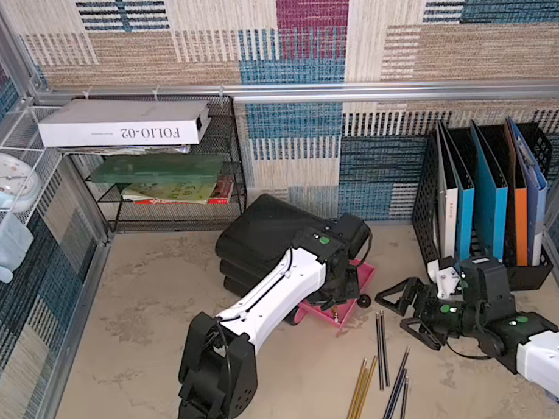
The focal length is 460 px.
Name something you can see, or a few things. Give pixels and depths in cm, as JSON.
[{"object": "white round clock", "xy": [14, 181], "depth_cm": 77.4}, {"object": "black mesh shelf rack", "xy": [200, 187], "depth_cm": 103.8}, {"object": "green book", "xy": [202, 170], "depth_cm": 101.7}, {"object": "white folio box", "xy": [120, 128], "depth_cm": 79.8}, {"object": "black plastic file organizer", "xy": [475, 195], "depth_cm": 87.2}]
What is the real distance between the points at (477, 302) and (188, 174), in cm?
61.8
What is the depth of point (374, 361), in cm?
97.7
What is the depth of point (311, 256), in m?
0.688
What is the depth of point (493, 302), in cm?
66.4
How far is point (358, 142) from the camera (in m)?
1.083
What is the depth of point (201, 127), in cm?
88.2
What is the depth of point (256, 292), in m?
0.637
